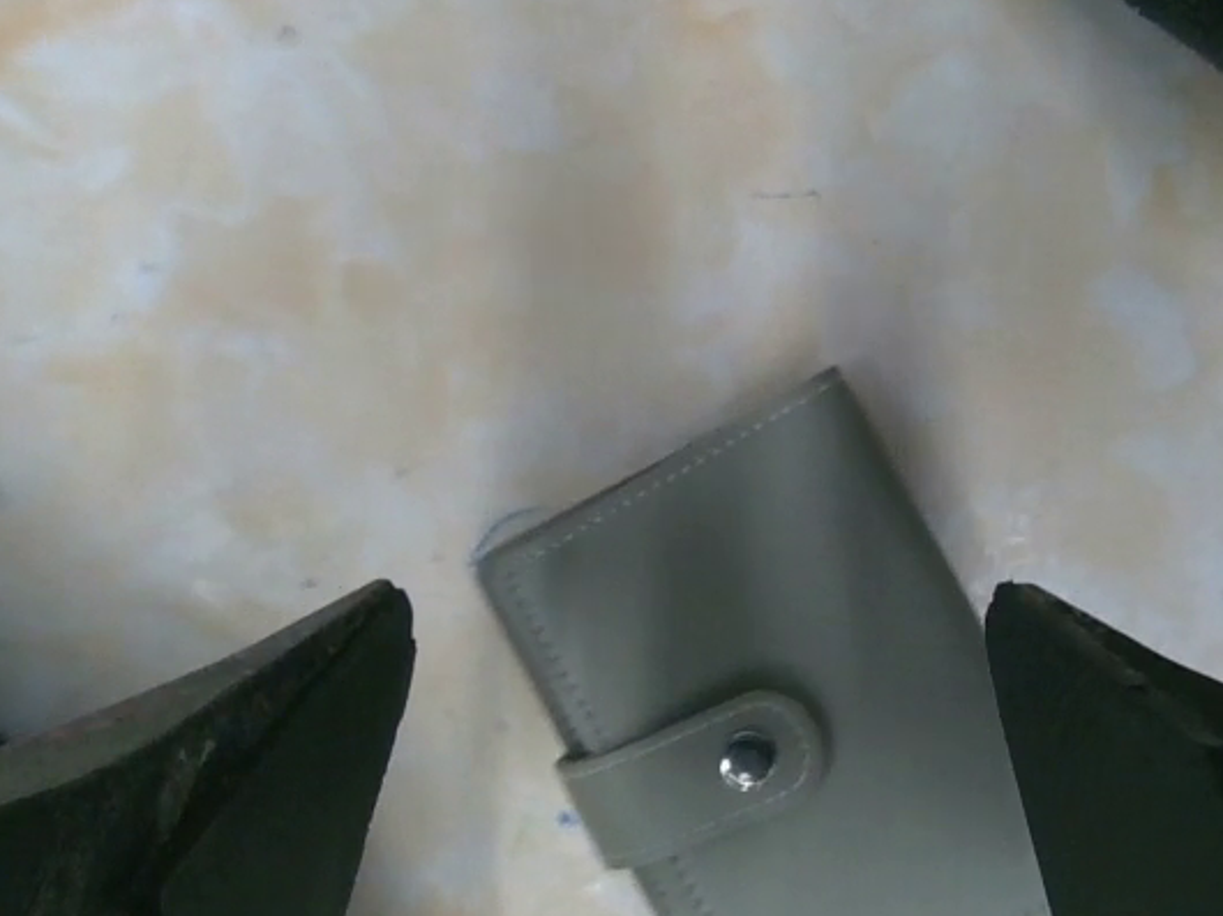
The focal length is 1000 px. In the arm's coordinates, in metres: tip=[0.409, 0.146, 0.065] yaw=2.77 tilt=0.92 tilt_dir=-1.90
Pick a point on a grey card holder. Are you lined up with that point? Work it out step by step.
Grey card holder: pixel (732, 607)
Spot straight below the gripper: (713, 590)
Error right in the image ≈ 0.003 m
Error up in the image ≈ -0.003 m
Image right, in the arm's axes = (cos(yaw), sin(yaw)) = (cos(2.77), sin(2.77)) = (-0.932, 0.363)
Image up, in the arm's axes = (-sin(yaw), cos(yaw)) = (-0.363, -0.932)
Move = error right * image right + error up * image up = 0.003 * (-0.932, 0.363) + (-0.003) * (-0.363, -0.932) = (-0.002, 0.004) m
Target = tip + move = (0.409, 0.146) + (-0.002, 0.004) = (0.407, 0.150) m
Distance to move = sqrt((-0.002)^2 + 0.004^2) = 0.004 m
Lined up (within 0.02 m)? 0.004 < 0.02, so yes
